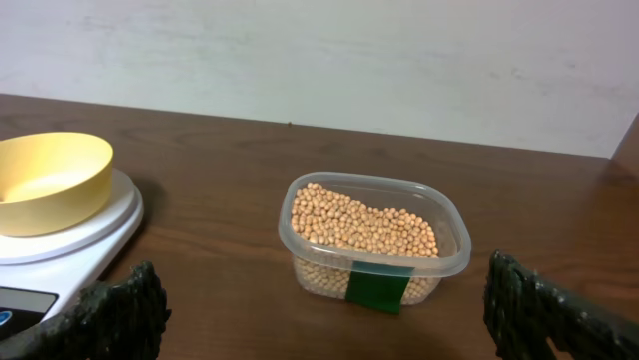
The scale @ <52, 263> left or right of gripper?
left

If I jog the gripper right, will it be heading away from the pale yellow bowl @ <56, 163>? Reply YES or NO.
YES

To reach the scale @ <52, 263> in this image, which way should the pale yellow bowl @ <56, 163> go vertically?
down

